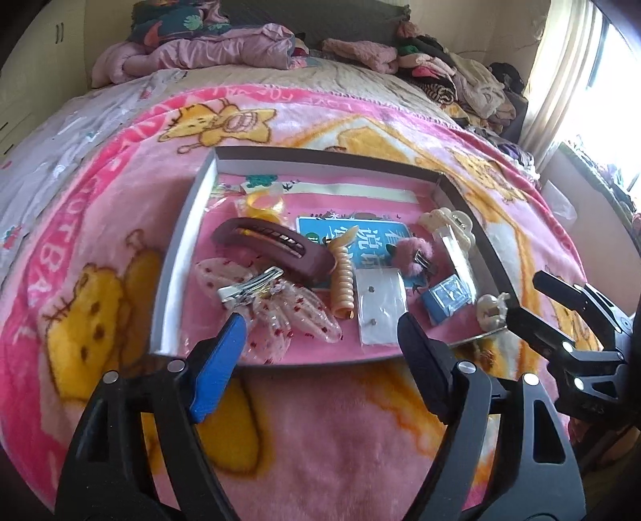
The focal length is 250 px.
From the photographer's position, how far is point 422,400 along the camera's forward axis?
153 mm

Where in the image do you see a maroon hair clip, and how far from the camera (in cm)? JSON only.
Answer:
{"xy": [273, 249], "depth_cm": 18.2}

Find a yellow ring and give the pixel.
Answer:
(265, 202)

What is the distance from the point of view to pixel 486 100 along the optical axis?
43.27 inches

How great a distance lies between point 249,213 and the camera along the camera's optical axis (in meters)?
0.214

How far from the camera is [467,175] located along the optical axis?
408 mm

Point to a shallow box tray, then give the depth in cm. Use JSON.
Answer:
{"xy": [180, 241], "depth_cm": 17.0}

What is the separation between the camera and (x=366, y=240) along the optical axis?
23.8 cm

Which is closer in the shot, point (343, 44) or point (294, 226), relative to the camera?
point (294, 226)

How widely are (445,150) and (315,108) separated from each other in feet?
0.993

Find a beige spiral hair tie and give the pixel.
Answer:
[345,281]

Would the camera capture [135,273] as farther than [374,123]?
No

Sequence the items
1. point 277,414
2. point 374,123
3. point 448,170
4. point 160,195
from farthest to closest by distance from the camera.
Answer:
point 374,123
point 448,170
point 160,195
point 277,414

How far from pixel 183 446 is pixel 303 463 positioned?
4.77 inches

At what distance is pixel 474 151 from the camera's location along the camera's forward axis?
1.757 ft

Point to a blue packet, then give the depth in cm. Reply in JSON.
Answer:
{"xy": [445, 299], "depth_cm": 18.5}

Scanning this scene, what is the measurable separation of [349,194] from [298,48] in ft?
4.940

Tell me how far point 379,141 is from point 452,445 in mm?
459

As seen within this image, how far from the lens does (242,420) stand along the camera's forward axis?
0.128m

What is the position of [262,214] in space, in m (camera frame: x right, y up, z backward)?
(-0.051, 0.037, -0.213)

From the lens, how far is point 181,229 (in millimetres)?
173

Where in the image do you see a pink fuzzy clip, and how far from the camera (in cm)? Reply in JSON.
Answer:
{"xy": [413, 259], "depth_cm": 19.8}

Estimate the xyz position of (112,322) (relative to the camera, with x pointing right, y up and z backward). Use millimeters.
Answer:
(-165, -53, -139)
